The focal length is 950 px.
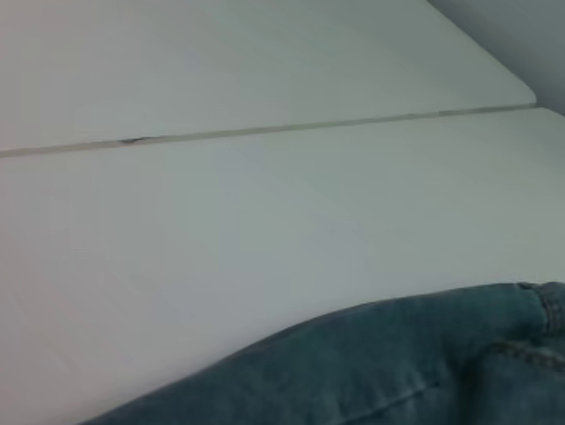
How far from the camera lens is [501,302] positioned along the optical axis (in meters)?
0.454

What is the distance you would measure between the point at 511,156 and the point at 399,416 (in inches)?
12.92

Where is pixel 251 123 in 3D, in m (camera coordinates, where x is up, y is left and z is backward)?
(0.049, 0.017, -0.523)

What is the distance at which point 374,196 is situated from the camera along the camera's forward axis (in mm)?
523

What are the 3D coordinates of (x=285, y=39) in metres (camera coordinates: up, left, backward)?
(0.117, -0.002, -0.638)

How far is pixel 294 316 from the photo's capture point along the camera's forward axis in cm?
40.8

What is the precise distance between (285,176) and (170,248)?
10.8cm

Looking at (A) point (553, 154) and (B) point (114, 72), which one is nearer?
(B) point (114, 72)

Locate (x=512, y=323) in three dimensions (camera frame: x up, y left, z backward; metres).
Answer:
(-0.052, -0.109, -0.448)

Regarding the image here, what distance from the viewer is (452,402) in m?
0.400

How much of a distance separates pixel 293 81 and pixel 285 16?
0.098 metres

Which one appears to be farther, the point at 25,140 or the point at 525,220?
the point at 525,220

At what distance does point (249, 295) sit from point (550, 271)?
22.3cm

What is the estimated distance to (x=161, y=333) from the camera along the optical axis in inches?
14.31

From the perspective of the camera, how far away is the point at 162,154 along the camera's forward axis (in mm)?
459

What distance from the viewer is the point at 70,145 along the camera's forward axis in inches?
16.95

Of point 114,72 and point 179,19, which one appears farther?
point 179,19

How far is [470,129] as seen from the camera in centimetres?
66.7

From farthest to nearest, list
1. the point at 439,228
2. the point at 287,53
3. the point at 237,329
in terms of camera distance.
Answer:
the point at 287,53, the point at 439,228, the point at 237,329

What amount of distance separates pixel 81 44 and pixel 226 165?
0.350 ft

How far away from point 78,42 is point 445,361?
9.99 inches

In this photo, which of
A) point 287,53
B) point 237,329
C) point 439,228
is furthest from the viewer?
point 287,53

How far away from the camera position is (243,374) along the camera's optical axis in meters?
0.356
